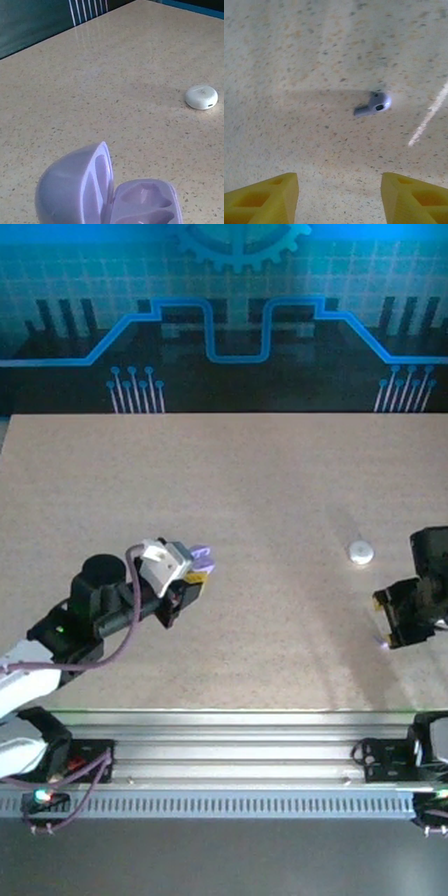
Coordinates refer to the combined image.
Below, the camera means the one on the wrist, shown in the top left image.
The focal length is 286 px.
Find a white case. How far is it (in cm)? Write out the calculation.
Location: (201, 97)
Edge pixels: (184, 97), (217, 97)
Size in pixels = 217 - 184 = 33 px
True size ≈ 5.0 cm
Depth = focal length × true size / size in pixels = 286 × 5.0 / 33 = 43.3 cm
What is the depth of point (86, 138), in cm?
39.8
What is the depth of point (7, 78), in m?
0.519
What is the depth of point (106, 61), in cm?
55.1
